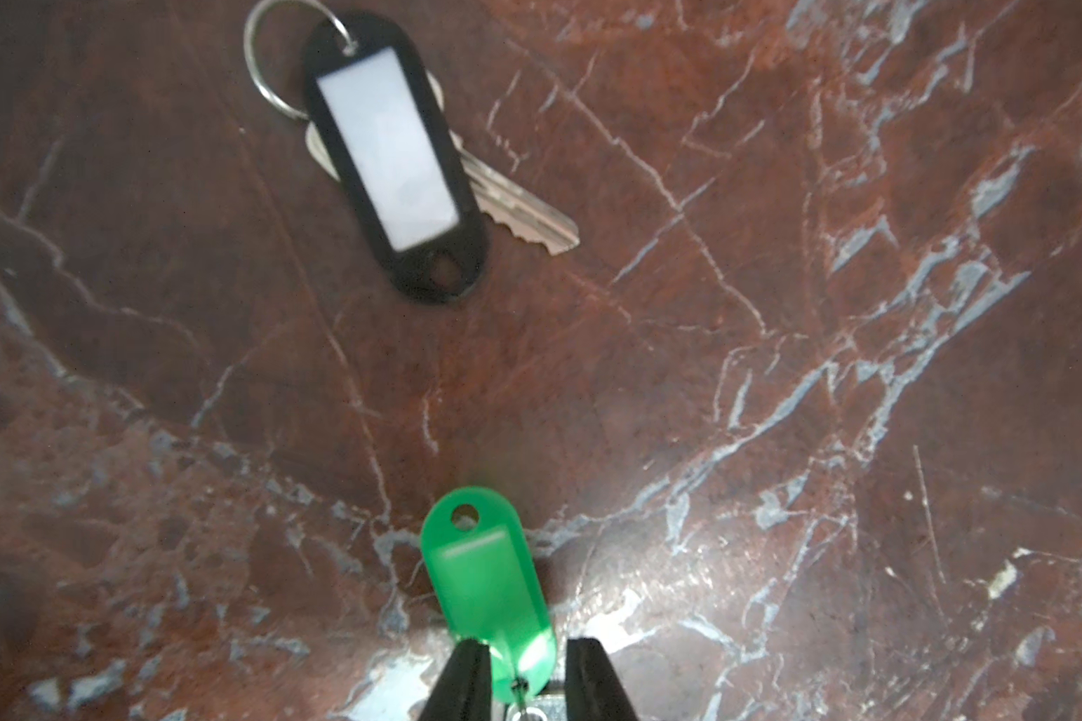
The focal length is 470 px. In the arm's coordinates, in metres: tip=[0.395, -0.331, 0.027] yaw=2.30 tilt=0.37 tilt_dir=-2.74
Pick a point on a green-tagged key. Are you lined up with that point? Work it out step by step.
Green-tagged key: pixel (483, 575)
Going straight down, the gripper lands at: (522, 630)
Offset right in the image ~ -0.009 m
Offset up in the image ~ 0.013 m
Image right, in the arm's axes = (cos(yaw), sin(yaw)) = (cos(2.30), sin(2.30)) = (-0.666, 0.746)
Image up, in the arm's axes = (-sin(yaw), cos(yaw)) = (-0.746, -0.666)
Move = offset right * image right + offset up * image up = -0.009 * (-0.666, 0.746) + 0.013 * (-0.746, -0.666) = (-0.004, -0.015) m
New position = tip + move = (0.395, -0.331) + (-0.004, -0.015) = (0.391, -0.346) m
Length of the move = sqrt((-0.004)**2 + (-0.015)**2) = 0.016 m
Lined up (within 0.02 m)? 0.016 < 0.02, so yes
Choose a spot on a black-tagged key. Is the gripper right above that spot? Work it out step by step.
Black-tagged key: pixel (396, 152)
Going straight down, the gripper lands at: (522, 630)
Offset right in the image ~ -0.023 m
Offset up in the image ~ 0.093 m
Image right, in the arm's axes = (cos(yaw), sin(yaw)) = (cos(2.30), sin(2.30)) = (-0.666, 0.746)
Image up, in the arm's axes = (-sin(yaw), cos(yaw)) = (-0.746, -0.666)
Move = offset right * image right + offset up * image up = -0.023 * (-0.666, 0.746) + 0.093 * (-0.746, -0.666) = (-0.054, -0.079) m
New position = tip + move = (0.395, -0.331) + (-0.054, -0.079) = (0.341, -0.410) m
Length of the move = sqrt((-0.054)**2 + (-0.079)**2) = 0.096 m
Lined up (within 0.02 m)? 0.096 >= 0.02, so no
